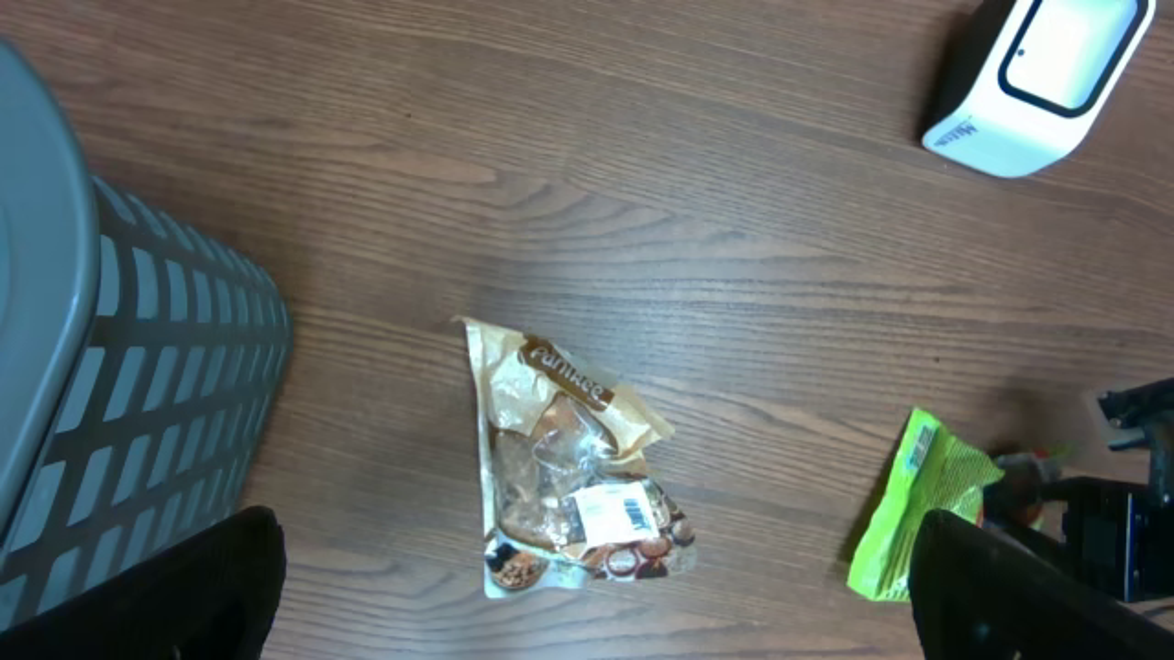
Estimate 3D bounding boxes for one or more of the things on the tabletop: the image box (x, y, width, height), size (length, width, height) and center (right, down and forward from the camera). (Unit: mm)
1. brown snack bag: [460, 319, 235, 279]; [186, 137, 50]; [-8, 84, 404] mm

